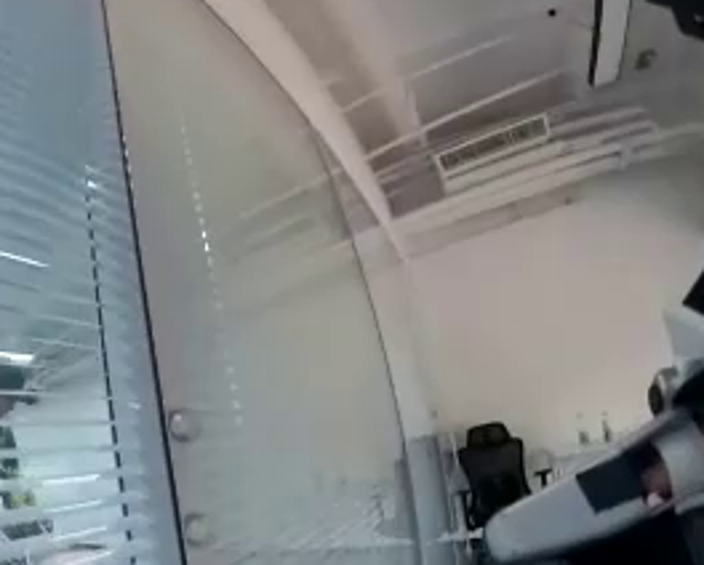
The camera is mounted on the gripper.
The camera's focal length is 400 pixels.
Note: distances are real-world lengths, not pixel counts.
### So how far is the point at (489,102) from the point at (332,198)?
203 centimeters

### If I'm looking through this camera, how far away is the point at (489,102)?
284 centimeters

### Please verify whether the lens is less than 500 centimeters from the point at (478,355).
yes

